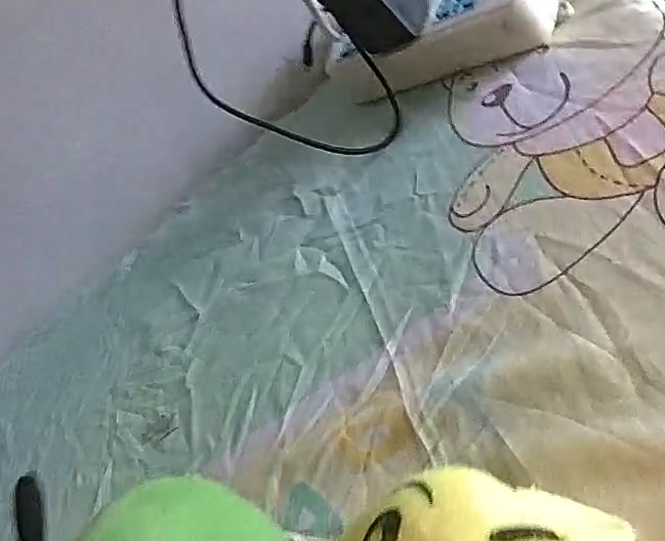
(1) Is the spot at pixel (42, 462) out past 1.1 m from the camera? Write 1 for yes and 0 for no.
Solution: 0
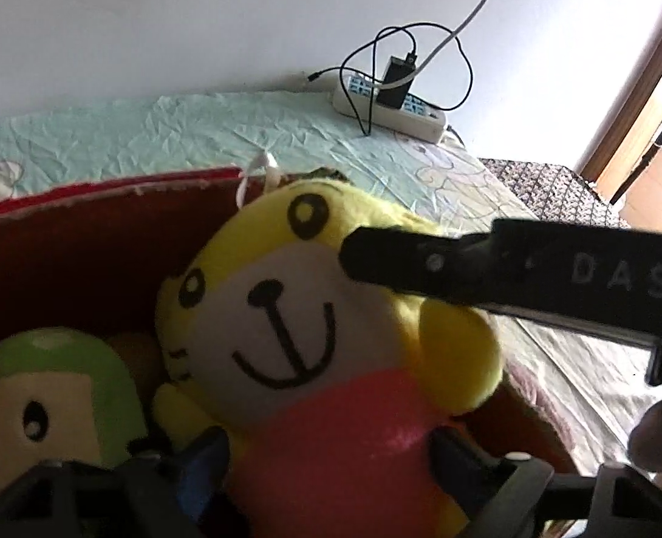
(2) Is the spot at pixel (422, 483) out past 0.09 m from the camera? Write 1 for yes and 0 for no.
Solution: 1
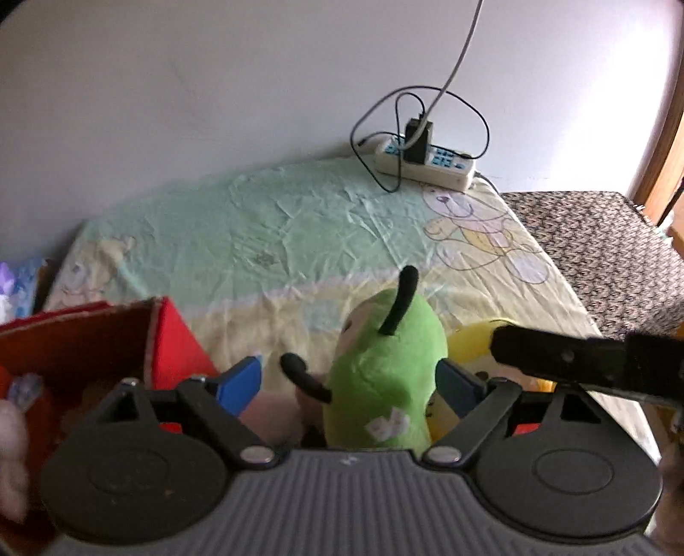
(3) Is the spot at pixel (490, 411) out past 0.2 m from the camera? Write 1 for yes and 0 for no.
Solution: 0
